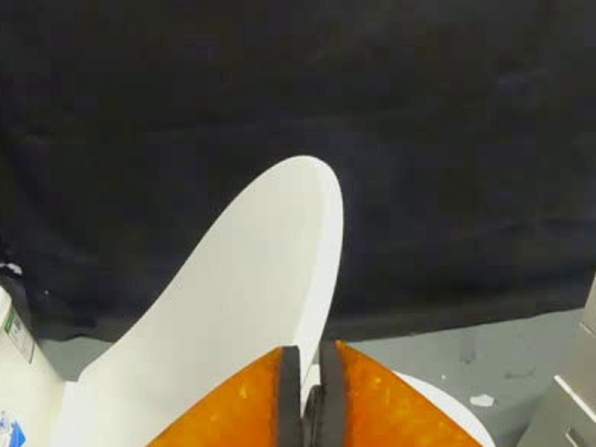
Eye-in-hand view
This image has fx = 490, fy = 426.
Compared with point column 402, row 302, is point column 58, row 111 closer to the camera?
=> Yes
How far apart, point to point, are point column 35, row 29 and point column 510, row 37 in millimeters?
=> About 1083mm
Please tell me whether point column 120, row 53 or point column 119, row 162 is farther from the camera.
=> Point column 119, row 162
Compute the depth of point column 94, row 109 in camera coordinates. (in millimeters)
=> About 1011mm
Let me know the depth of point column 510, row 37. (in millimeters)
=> About 970mm
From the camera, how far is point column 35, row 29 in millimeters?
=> About 876mm
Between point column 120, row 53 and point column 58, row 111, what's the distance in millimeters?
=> About 230mm
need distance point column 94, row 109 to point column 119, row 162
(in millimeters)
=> About 161mm
